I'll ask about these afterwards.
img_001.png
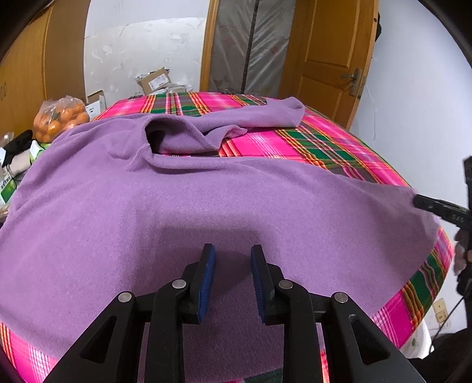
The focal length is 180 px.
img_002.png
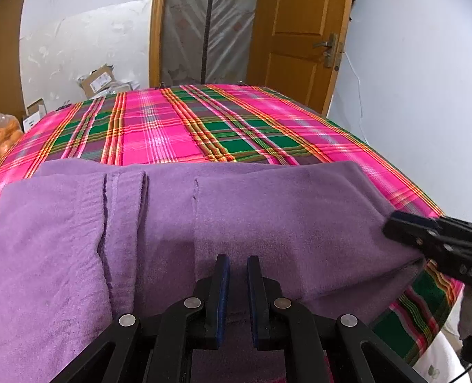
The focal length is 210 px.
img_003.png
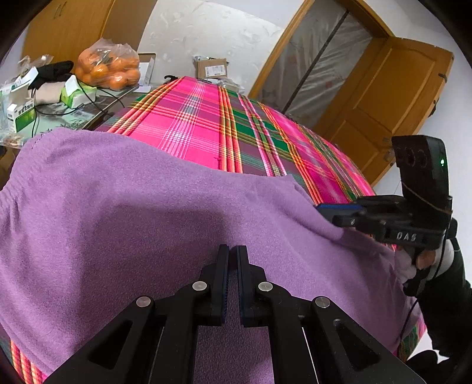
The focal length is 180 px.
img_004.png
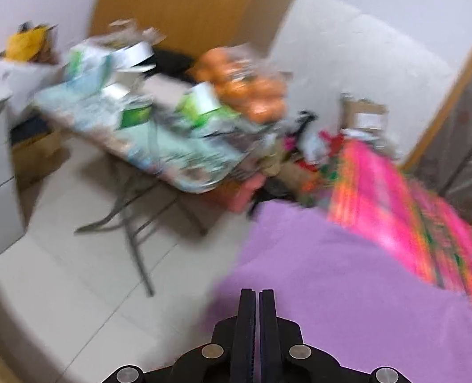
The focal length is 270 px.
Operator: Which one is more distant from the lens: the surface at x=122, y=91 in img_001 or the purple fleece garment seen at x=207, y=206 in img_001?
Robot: The surface at x=122, y=91 in img_001 sits farther back.
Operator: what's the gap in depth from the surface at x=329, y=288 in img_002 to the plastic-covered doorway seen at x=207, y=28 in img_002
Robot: Approximately 1.240 m.
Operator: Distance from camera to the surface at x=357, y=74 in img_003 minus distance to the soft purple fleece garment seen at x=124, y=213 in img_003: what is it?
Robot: 1.019 m farther.
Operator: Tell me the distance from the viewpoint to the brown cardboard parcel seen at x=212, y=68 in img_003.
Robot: The brown cardboard parcel seen at x=212, y=68 in img_003 sits about 0.984 m away.
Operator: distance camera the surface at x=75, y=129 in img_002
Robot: 0.317 m, roughly.
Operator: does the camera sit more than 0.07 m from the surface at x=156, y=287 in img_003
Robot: Yep
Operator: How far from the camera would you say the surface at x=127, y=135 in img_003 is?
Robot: 0.175 m, roughly.
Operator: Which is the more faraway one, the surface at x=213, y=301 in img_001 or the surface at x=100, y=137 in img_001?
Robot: That's the surface at x=100, y=137 in img_001.
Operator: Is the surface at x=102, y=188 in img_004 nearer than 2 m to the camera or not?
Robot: Yep
